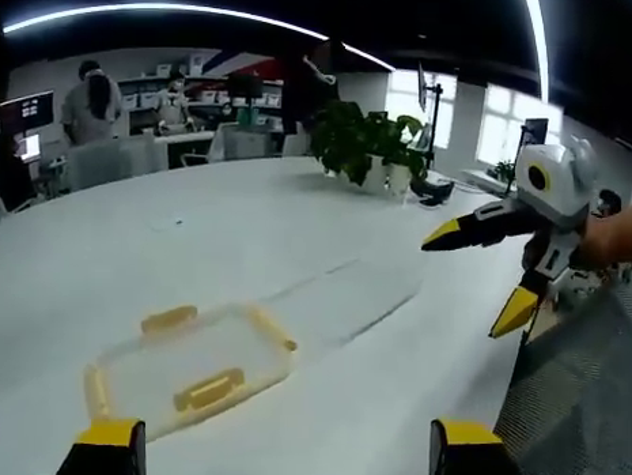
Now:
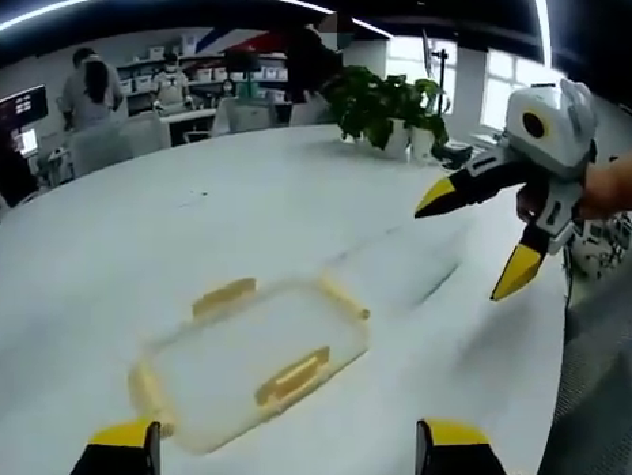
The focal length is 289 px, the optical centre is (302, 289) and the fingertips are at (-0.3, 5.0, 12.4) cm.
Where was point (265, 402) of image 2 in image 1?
[184, 409]
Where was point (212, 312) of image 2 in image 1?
[158, 331]
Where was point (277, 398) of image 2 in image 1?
[194, 407]
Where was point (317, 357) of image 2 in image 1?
[229, 377]
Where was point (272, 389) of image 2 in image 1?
[188, 400]
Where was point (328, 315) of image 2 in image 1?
[256, 344]
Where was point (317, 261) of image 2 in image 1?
[258, 297]
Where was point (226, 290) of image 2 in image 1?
[169, 314]
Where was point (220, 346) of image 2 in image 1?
[160, 360]
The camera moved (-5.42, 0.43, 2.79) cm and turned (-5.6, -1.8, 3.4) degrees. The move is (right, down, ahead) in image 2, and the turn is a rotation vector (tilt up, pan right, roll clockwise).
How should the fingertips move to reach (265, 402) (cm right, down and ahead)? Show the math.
In image 1: (184, 409)
Lens distortion: too large to triangulate
Depth by eye ≈ 17.3 cm
Right of the camera ≈ -2.4 cm
Down from the camera ≈ 7.1 cm
From the fingertips = (right, down, depth) - fingertips = (-2.4, 7.1, 17.3) - (-0.3, 5.0, 12.4) = (-2.1, 2.1, 4.9) cm
Between the fingers? no
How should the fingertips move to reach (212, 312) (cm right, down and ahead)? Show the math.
In image 1: (158, 331)
Lens distortion: too large to triangulate
Depth by eye ≈ 23.9 cm
Right of the camera ≈ -7.7 cm
Down from the camera ≈ 1.9 cm
From the fingertips = (right, down, depth) - fingertips = (-7.7, 1.9, 23.9) - (-0.3, 5.0, 12.4) = (-7.4, -3.1, 11.5) cm
Between the fingers? no
